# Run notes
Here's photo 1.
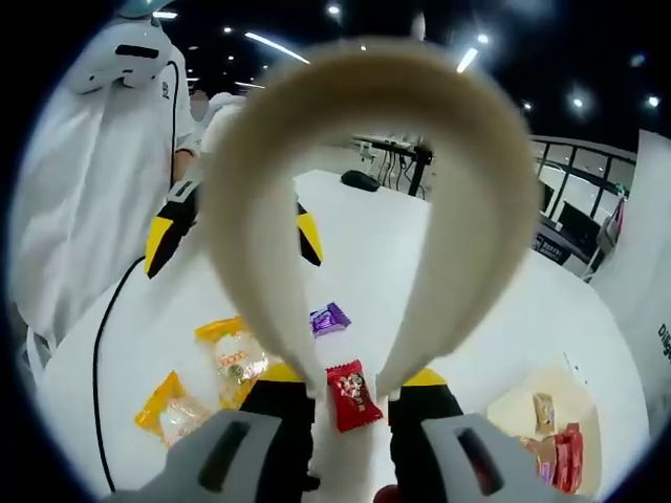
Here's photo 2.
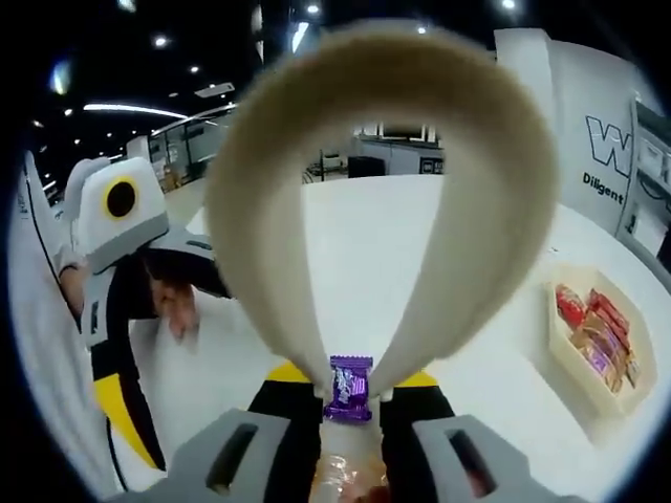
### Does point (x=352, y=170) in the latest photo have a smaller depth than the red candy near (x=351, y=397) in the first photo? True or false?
False.

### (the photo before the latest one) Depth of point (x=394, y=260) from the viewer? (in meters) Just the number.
0.283

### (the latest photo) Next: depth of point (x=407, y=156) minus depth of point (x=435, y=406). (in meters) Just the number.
1.952

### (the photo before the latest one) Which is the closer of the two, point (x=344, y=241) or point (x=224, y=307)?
point (x=224, y=307)

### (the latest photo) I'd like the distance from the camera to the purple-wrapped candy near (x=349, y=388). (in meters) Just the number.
0.107

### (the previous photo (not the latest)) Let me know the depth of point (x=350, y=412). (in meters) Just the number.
0.110

